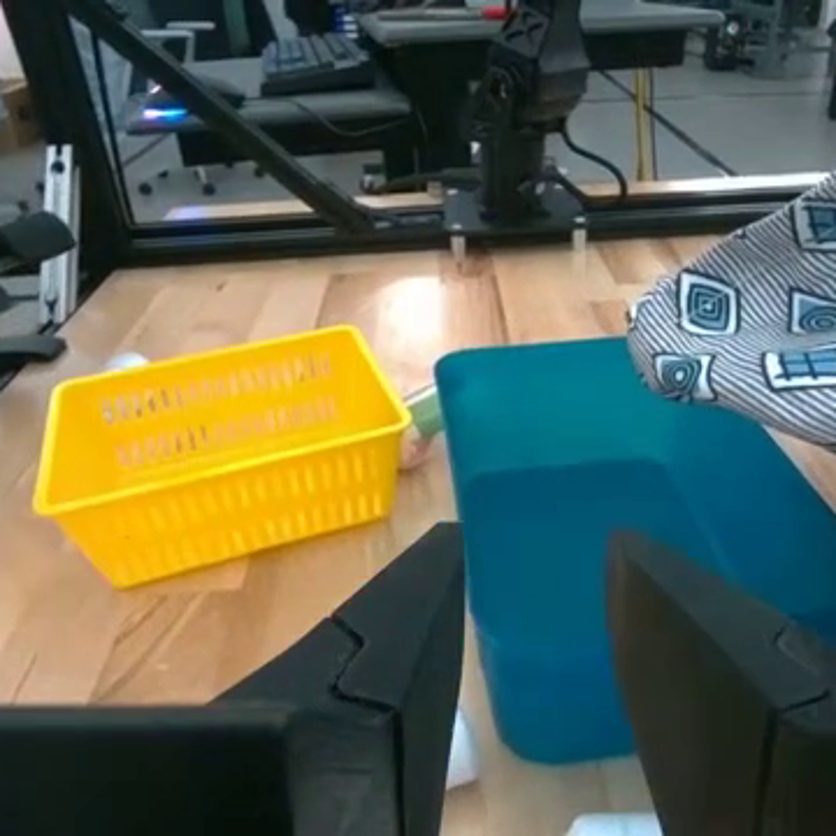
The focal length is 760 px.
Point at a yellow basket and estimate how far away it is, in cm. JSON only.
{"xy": [221, 498], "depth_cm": 31.2}
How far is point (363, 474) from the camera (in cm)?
33.5
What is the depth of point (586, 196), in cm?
69.1
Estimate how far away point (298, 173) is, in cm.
63.7
